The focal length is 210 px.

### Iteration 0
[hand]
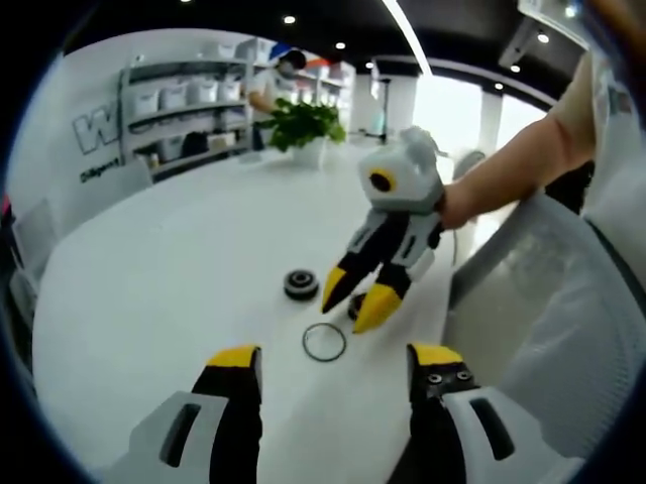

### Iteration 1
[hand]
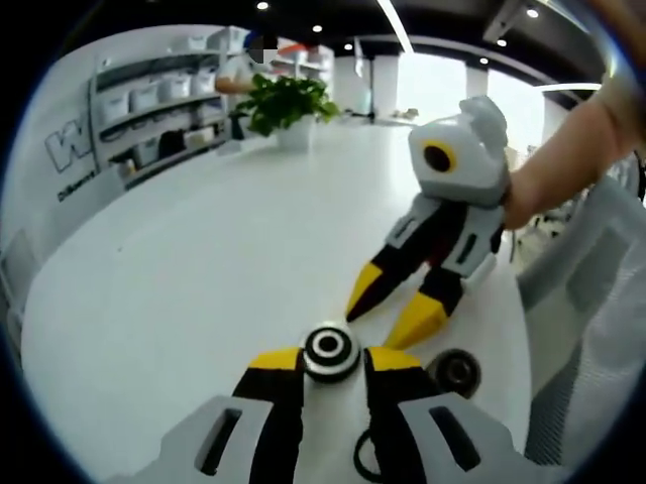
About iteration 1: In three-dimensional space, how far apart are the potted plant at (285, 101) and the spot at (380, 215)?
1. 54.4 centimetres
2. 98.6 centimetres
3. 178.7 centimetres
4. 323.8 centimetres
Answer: 1.
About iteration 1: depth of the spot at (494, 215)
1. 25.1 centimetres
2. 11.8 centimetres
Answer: 2.
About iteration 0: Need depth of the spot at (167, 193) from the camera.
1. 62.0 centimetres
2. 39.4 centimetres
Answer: 1.
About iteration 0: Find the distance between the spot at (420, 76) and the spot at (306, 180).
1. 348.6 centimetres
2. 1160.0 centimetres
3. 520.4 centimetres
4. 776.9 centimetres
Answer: 3.
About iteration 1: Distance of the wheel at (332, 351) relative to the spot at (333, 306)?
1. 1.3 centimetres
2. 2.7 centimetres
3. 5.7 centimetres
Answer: 3.
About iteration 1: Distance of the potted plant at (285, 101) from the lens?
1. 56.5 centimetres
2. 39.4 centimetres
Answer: 1.
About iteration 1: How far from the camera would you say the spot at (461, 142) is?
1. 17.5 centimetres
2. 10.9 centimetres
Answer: 2.
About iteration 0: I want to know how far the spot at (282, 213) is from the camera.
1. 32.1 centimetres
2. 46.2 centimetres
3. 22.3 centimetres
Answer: 2.
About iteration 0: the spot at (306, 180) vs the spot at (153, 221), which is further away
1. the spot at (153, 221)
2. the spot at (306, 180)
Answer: 2.
